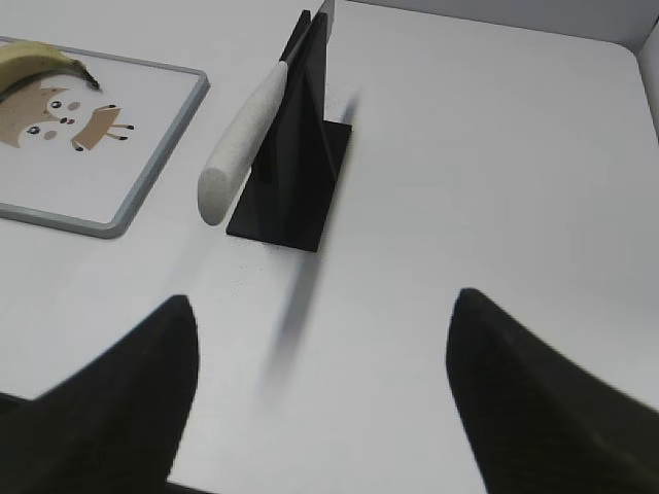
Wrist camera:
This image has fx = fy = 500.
Measured across, the pale knife handle comes to 2.0 centimetres.
Comparing how far the pale knife handle and the banana are from the camera, the farther is the banana.
